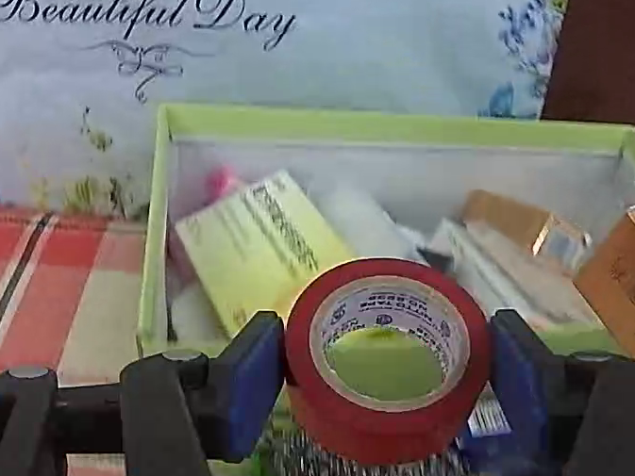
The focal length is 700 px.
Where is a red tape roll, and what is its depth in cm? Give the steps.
Location: (388, 293)
Endpoints: (287, 361), (489, 361)
Apparent span = 489 − 287 = 202 px
Real span ≈ 4.0 cm
Depth = focal length × real span / apparent span = 700 × 4.0 / 202 = 13.9 cm
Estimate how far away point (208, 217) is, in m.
0.347
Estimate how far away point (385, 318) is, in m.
0.154
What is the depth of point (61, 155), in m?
0.398
